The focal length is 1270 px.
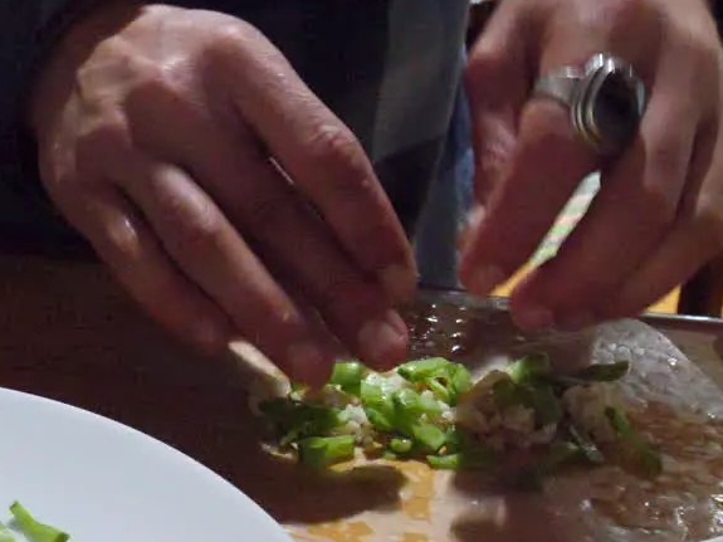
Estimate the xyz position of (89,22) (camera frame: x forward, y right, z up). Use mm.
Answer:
(665, -144, 133)

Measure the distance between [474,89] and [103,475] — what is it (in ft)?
1.01

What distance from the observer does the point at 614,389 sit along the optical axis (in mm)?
753

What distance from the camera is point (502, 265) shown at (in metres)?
0.69

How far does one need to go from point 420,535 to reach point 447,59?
20.4 inches

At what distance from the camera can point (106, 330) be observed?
0.77m

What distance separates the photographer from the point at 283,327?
624 mm

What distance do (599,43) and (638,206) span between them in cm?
9

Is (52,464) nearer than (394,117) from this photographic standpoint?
Yes

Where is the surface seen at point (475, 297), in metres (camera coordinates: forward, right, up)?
(0.83, 0.07, -0.02)

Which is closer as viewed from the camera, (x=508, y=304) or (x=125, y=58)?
(x=125, y=58)

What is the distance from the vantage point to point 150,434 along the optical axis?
69cm

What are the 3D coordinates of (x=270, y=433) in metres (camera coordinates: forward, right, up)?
(0.70, -0.05, -0.09)

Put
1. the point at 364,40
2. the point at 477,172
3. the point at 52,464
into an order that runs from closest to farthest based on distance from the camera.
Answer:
the point at 52,464, the point at 477,172, the point at 364,40

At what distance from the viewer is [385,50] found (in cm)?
98

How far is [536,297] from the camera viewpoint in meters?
0.69

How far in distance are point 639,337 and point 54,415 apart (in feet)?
1.27

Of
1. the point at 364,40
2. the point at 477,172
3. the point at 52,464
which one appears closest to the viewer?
the point at 52,464

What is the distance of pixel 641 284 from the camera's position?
0.70 meters

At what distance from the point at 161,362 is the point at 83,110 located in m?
0.18

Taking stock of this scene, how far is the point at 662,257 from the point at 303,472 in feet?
0.72

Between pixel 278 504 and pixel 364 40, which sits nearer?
pixel 278 504

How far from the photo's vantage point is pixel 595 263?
680 mm
